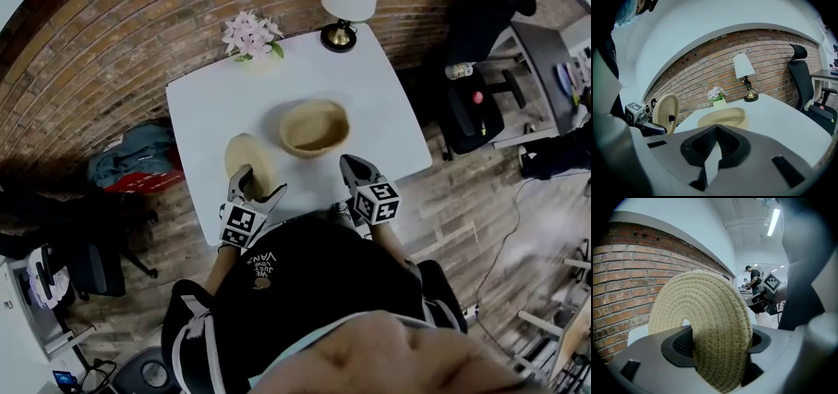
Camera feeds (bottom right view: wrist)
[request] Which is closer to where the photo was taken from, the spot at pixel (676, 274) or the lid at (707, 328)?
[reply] lid at (707, 328)
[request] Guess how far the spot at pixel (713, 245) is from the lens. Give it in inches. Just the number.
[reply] 27.3
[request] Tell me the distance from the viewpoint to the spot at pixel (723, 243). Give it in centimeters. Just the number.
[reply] 108.0
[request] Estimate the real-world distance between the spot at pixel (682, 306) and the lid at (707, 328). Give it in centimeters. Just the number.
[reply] 6.2
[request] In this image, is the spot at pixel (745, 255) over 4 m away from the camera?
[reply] Nope.
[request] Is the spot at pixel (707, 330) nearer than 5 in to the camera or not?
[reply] Yep.
